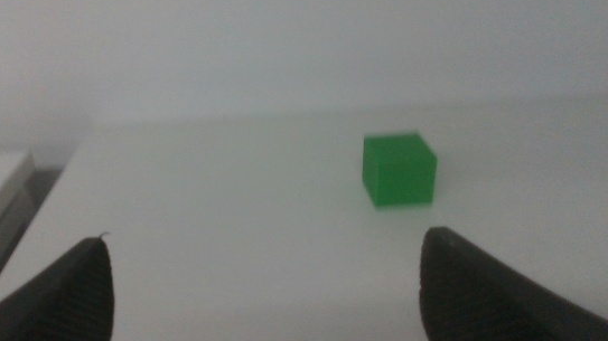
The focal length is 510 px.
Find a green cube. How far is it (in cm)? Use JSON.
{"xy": [400, 158], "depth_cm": 44.0}
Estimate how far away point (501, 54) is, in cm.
61.4
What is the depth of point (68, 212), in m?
0.488
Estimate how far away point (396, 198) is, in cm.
45.5
